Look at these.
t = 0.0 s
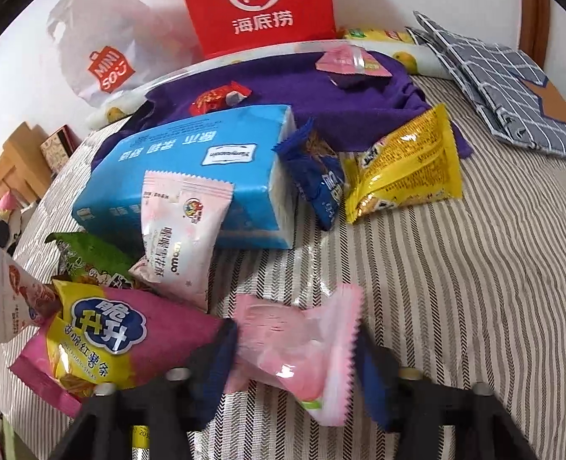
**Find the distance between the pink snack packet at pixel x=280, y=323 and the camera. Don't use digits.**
eleven centimetres

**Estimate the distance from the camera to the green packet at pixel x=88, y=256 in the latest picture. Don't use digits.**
twelve centimetres

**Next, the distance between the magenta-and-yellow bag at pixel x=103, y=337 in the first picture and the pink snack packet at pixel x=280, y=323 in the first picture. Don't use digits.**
eight centimetres

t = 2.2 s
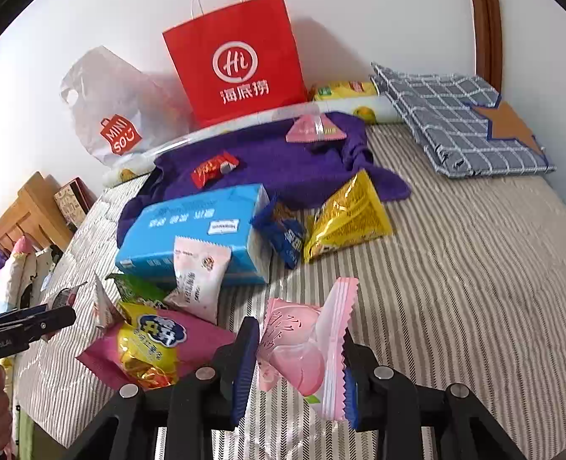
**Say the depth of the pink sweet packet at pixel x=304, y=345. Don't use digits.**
nine centimetres

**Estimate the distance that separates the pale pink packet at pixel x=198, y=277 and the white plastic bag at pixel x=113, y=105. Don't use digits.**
forty-five centimetres

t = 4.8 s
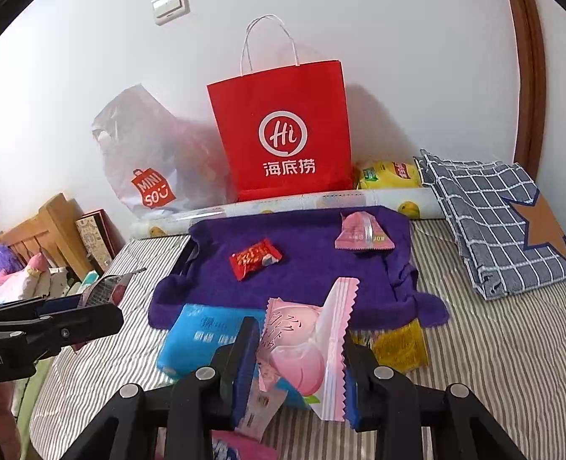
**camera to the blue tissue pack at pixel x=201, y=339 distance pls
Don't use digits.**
twenty-three centimetres

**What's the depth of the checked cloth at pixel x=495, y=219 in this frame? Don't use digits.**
thirty-three centimetres

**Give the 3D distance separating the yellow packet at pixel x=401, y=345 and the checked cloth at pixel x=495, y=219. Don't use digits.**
thirty-one centimetres

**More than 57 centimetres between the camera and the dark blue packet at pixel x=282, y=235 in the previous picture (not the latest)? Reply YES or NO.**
NO

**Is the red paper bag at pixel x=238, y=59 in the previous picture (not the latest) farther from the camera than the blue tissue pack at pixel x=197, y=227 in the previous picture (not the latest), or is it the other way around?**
the red paper bag

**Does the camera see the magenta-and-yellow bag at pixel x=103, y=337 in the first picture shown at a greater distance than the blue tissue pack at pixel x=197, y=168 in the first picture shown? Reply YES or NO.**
NO

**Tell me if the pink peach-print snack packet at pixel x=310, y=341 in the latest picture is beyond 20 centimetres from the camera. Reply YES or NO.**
NO

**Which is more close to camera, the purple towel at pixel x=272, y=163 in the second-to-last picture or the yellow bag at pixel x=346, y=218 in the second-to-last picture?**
the yellow bag

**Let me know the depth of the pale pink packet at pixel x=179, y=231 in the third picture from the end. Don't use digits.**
twelve centimetres

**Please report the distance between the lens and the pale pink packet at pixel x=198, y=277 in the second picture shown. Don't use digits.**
twenty centimetres

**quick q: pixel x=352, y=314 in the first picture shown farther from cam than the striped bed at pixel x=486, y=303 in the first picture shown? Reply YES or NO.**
NO

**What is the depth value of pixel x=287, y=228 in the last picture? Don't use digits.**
forty-four centimetres

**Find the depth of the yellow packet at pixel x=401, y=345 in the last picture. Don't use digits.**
twenty centimetres

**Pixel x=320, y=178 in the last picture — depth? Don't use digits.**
forty-six centimetres

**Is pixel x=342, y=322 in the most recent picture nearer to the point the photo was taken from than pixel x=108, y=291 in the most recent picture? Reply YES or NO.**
YES

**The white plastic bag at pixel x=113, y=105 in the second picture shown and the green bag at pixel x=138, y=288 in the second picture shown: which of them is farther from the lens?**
the white plastic bag

